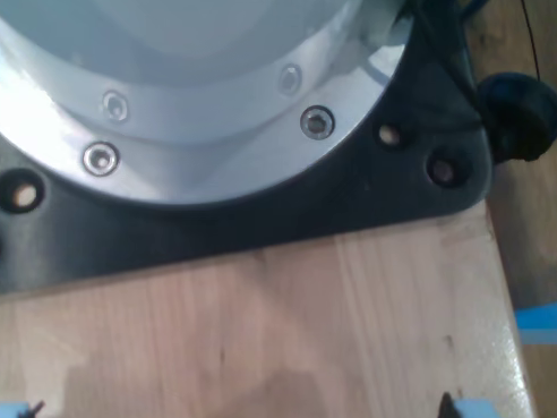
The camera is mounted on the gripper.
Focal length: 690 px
Along the viewing direction, how far away is the spot at pixel (71, 92)? Answer: about 0.158 meters
Along the viewing direction, how far away is the black base plate @ (176, 233)? Answer: about 0.180 meters
Along the viewing direction, how far away is the spot at pixel (159, 196)? Answer: about 0.169 meters
Along the viewing direction, how far away is the spot at pixel (208, 298)? Answer: about 0.181 meters
Along the viewing direction, how far away is the spot at pixel (382, 194)? Answer: about 0.186 meters
Along the viewing direction, how far away is the spot at pixel (211, 353)? Answer: about 0.179 meters
Estimate the camera's range to the spot at pixel (267, 211). Answer: about 0.183 meters
